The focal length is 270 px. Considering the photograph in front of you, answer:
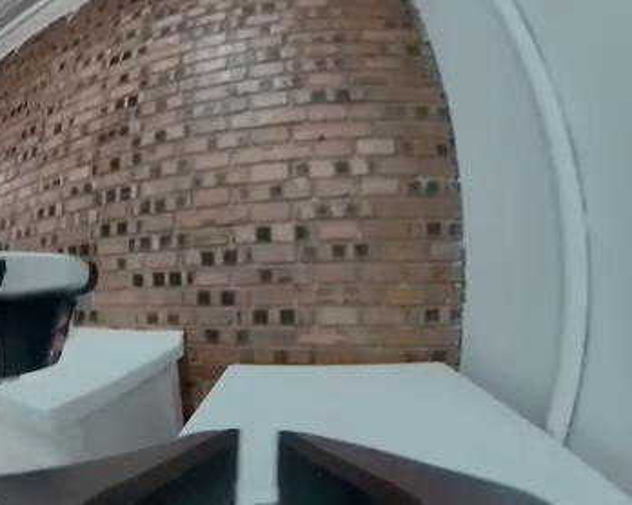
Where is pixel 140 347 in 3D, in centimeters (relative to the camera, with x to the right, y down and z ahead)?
(-48.2, 25.6, 63.0)

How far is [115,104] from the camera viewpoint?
815 millimetres

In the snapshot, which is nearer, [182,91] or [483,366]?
[483,366]

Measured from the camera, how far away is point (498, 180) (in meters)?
0.60

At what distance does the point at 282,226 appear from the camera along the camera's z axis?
2.554ft

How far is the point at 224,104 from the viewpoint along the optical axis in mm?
808

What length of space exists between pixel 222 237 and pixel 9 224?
1.08 m

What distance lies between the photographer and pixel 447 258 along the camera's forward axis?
2.535 ft

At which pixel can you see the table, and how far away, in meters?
(400, 404), 0.500 meters

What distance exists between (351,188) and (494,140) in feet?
1.24

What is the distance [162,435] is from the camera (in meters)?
0.58

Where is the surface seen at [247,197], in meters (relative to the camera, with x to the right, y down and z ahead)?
(-0.192, -0.164, 0.785)

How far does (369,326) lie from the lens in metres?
0.76

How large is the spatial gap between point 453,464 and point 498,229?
1.672 feet

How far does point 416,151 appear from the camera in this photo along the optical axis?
79.5 cm

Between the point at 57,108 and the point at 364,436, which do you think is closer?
the point at 364,436

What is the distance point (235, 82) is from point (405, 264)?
76.1 centimetres
